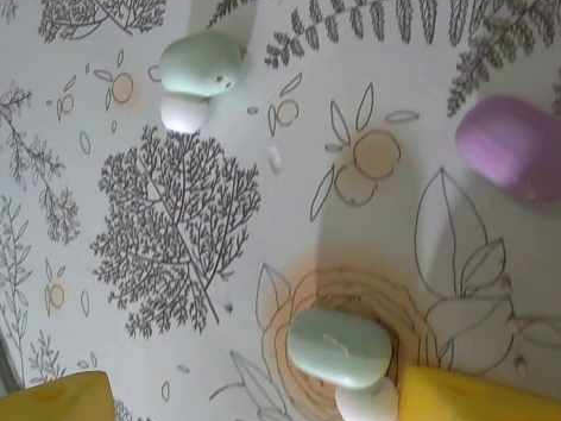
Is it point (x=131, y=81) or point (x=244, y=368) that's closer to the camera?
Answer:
point (x=244, y=368)
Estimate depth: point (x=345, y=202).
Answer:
10.6 cm
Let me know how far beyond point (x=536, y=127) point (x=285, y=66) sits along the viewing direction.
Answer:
3.5 cm
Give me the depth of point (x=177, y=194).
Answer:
12.8 cm
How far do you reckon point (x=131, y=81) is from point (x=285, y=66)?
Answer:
5.2 cm
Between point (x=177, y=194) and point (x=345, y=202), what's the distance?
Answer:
4.9 cm
